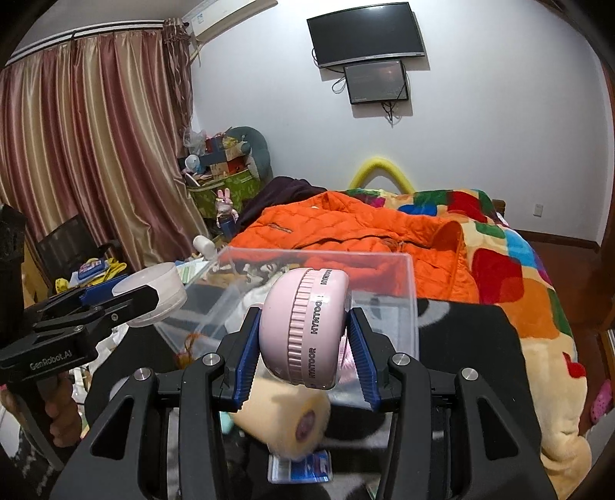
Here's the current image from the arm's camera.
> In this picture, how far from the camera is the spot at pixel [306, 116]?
5.1 ft
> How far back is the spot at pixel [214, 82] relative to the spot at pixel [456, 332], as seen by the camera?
4.6 ft
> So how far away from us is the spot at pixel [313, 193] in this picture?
3.1 ft
